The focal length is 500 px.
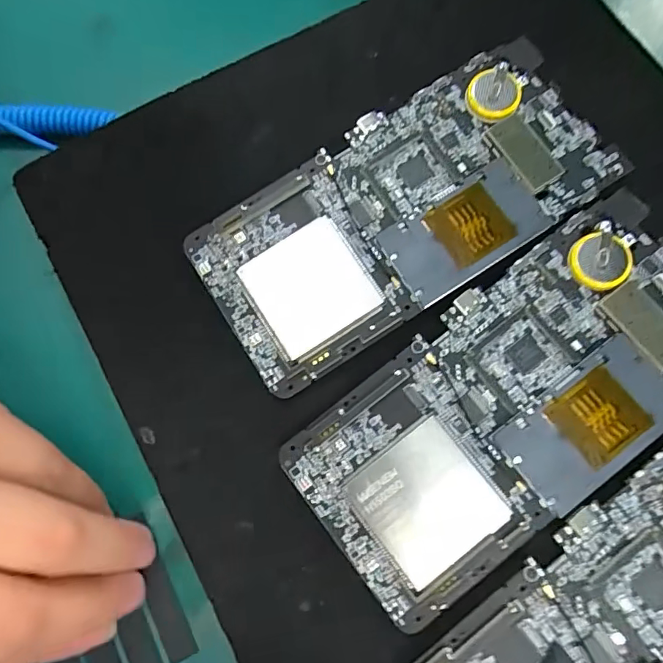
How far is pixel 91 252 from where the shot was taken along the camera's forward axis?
0.19m

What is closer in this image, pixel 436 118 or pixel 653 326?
pixel 653 326

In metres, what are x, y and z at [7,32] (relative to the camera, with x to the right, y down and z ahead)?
(-0.385, -0.355, 0.589)

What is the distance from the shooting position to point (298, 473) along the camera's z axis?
17.1 centimetres

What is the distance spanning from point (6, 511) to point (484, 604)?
0.14 meters

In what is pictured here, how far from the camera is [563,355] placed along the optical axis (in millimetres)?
170

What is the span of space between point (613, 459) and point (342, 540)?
0.299 ft

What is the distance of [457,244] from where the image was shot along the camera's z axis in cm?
17.8

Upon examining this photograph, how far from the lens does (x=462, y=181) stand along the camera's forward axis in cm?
18.3

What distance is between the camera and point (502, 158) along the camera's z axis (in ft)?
0.60

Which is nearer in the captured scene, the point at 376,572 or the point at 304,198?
the point at 376,572

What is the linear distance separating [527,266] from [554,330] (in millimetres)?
24

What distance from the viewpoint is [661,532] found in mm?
155

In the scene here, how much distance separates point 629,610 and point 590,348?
0.267 ft

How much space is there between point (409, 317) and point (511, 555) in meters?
0.09

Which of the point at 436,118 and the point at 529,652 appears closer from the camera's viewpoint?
the point at 529,652

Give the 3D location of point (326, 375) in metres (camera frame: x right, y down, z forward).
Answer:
(-0.002, 0.016, 0.179)

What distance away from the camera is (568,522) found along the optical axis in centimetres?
15.8

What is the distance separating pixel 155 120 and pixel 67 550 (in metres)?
0.16

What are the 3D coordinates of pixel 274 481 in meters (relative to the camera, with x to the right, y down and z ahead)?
(-0.020, 0.053, 0.175)

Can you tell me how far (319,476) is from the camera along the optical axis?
0.17 metres
